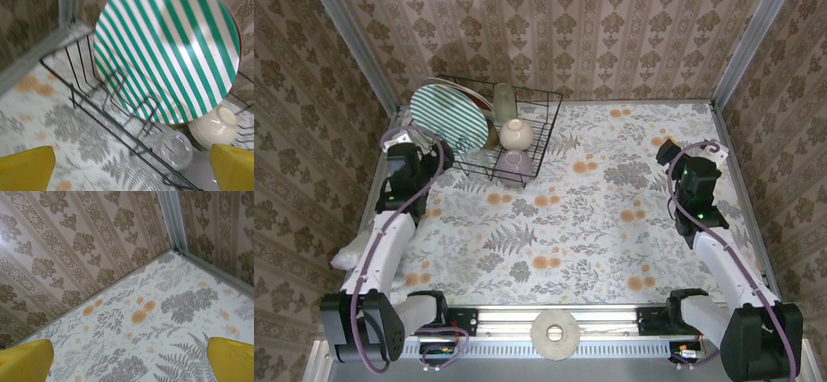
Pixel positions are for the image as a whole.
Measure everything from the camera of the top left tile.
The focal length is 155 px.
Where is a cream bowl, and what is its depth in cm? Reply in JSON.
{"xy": [214, 127], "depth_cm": 31.6}
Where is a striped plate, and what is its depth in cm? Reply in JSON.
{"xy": [170, 55], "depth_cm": 25.2}
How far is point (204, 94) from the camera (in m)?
0.256
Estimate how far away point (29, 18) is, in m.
0.369
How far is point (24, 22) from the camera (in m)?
0.357
